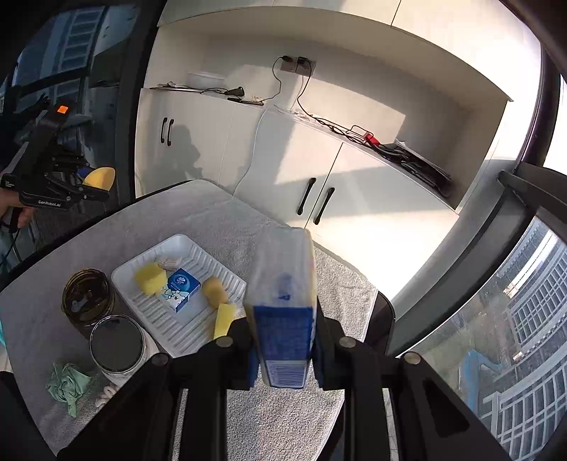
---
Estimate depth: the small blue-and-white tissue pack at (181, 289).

The camera is 35.0 cm from the small blue-and-white tissue pack at (181, 289).

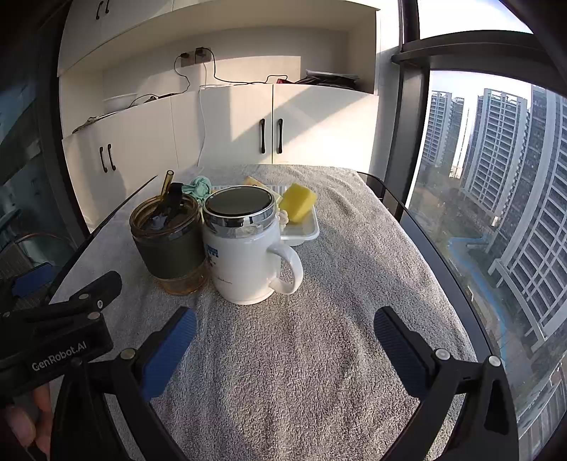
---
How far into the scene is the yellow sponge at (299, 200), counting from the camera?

The depth is 37.5 cm.

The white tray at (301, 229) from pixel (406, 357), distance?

Best guess: 32.7 cm.

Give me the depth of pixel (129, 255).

31.9 cm from the camera.

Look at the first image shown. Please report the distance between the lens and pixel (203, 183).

69.9 cm.

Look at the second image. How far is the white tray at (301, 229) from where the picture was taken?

Estimated at 38.5 cm.

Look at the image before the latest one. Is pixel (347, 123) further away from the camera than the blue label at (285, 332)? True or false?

true

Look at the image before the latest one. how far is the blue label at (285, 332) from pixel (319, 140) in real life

That's roughly 59.4 cm.

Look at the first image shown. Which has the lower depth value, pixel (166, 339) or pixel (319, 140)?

It's pixel (166, 339).

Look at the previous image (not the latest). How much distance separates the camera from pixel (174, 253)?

Around 43.3 cm.

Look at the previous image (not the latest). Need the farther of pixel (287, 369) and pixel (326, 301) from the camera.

The more distant is pixel (326, 301).

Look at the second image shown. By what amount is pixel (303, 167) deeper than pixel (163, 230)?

I'd say 47.5 cm.

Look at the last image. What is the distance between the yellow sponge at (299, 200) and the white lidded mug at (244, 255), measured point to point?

About 19.7 cm apart.

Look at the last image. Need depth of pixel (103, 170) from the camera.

The camera is 72.9 cm from pixel (103, 170).

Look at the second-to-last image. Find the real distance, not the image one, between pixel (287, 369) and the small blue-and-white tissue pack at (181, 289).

Somewhere around 32.1 cm.

